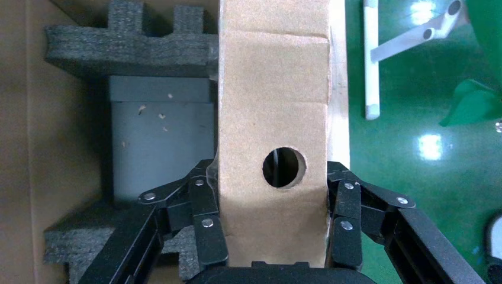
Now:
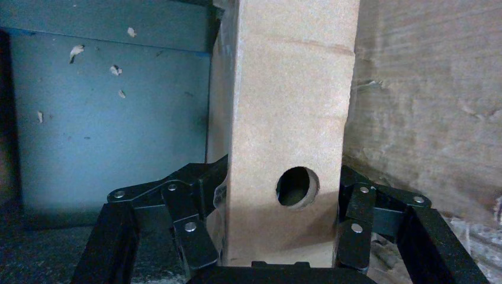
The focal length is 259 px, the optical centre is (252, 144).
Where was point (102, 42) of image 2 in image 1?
[154, 102]
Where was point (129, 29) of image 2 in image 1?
[169, 94]
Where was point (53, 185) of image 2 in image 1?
[129, 183]
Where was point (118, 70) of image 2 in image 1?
[163, 116]
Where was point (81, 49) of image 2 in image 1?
[144, 107]
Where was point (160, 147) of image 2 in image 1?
[187, 158]
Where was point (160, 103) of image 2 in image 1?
[186, 132]
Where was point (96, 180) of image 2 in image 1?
[152, 180]
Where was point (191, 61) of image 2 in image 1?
[202, 107]
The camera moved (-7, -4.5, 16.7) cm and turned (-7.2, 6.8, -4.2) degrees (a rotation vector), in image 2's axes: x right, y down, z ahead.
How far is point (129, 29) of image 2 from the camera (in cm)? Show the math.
In image 1: (169, 94)
Lens distortion: small
Corrected for the turn = (169, 94) rotated by (7.2, -6.8, 4.2) degrees = (135, 48)
Disparity in y = 48 - 29 = 19 px
Pixels from centre = 48 - 144 = -96 px
Depth = (focal length × move down - pixels from centre × move ahead) / disparity = (259 × (-4.5) - (-96) × 16.7) / 19 = (-1165.5 - (-1603.2)) / 19 = 437.7 / 19 = 23.0 cm
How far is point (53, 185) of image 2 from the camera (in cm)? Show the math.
In image 1: (129, 183)
Lens distortion: small
Corrected for the turn = (129, 183) rotated by (7.2, -6.8, 4.2) degrees = (89, 141)
Disparity in y = 141 - 185 = -44 px
Pixels from centre = 141 - 144 = -3 px
Depth = (focal length × move down - pixels from centre × move ahead) / disparity = (259 × (-4.5) - (-3) × 16.7) / (-44) = (-1165.5 - (-50.1)) / (-44) = -1115.4 / (-44) = 25.4 cm
